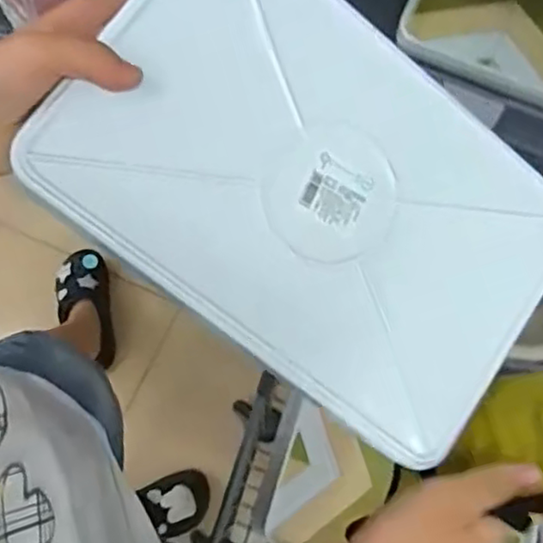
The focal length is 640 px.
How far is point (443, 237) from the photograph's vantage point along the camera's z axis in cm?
37.4

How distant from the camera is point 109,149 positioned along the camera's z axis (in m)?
0.33

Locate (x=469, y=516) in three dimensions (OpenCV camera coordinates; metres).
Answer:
(0.107, 0.133, 0.354)

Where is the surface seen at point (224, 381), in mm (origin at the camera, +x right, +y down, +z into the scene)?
(-96, 218, 1272)

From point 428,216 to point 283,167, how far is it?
91 mm

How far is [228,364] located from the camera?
1.28 metres

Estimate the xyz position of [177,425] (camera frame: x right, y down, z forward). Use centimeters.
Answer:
(-18.7, 30.2, 124.9)

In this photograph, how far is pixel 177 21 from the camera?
32.8cm

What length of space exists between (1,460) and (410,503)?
0.22 metres

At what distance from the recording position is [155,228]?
33.1cm

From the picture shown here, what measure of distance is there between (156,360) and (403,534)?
0.99 m

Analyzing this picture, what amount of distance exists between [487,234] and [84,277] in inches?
41.17

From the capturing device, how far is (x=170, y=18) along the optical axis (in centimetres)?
32.7

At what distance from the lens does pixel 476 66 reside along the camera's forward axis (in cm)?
62.7

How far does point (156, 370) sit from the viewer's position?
129.3 cm

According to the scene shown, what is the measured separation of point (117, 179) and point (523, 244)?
0.779 ft

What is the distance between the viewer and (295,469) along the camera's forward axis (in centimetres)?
73.8

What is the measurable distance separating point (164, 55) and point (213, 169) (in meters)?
0.06
